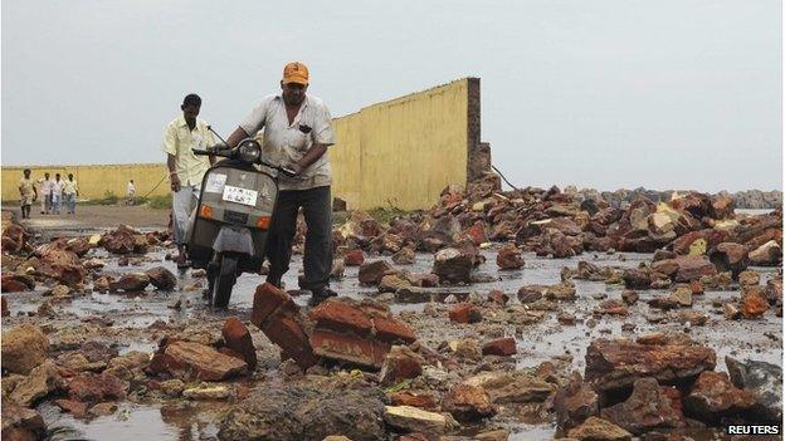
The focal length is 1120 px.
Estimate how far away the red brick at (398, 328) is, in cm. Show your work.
Edges: (373, 327), (415, 332)
Physical span ≈ 21.1 cm
Apparent span = √((415 − 373)² + (332 − 327)²) = 42 px
Depth = focal length × physical span ÷ apparent span = 1120 × 21.1 ÷ 42 = 562.7 cm
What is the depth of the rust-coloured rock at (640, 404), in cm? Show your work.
Edges: (601, 415), (682, 415)
Physical span ≈ 30.6 cm
Apparent span = 682 − 601 = 81 px
Depth = focal length × physical span ÷ apparent span = 1120 × 30.6 ÷ 81 = 423.1 cm
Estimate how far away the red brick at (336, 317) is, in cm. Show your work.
Edges: (308, 314), (372, 327)
Physical span ≈ 31.8 cm
Apparent span = √((372 − 308)² + (327 − 314)²) = 65 px
Depth = focal length × physical span ÷ apparent span = 1120 × 31.8 ÷ 65 = 547.9 cm
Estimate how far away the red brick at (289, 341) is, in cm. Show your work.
Edges: (271, 317), (315, 364)
Physical span ≈ 31.5 cm
Apparent span = √((315 − 271)² + (364 − 317)²) = 64 px
Depth = focal length × physical span ÷ apparent span = 1120 × 31.5 ÷ 64 = 551.2 cm
